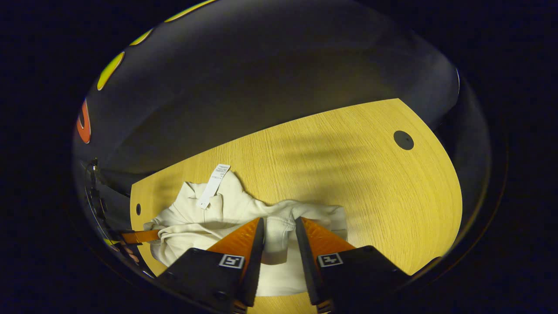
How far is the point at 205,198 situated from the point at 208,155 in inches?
4.79

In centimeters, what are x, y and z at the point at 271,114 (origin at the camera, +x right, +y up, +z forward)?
(-1.7, 10.9, 27.5)

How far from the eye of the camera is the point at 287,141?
28.0 cm

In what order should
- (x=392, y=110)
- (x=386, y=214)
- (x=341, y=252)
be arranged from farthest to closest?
(x=392, y=110) > (x=386, y=214) > (x=341, y=252)

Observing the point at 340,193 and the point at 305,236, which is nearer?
the point at 305,236

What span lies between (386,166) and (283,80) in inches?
9.94

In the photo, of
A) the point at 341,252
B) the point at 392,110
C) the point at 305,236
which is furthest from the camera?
the point at 392,110

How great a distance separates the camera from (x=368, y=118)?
0.881 feet

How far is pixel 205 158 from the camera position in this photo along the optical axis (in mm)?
304

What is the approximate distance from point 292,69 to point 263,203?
25.6 centimetres

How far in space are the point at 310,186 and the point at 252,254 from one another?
0.536 ft

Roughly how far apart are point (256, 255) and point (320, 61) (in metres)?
0.296

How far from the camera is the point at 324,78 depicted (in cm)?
20.8

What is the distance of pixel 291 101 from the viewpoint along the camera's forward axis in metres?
0.253

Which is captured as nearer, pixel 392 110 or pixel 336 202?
pixel 336 202

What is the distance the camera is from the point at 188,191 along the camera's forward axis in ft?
0.854

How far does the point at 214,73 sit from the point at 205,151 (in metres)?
0.222

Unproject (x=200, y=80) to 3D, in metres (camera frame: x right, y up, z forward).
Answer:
(-0.126, 0.145, 0.159)

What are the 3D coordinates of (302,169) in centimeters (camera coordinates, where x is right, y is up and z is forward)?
(3.9, -1.7, 24.0)

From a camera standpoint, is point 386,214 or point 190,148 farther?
point 190,148

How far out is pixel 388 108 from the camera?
0.890 feet

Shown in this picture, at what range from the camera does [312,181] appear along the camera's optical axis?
22.3 centimetres

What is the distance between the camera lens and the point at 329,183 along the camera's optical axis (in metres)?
0.214
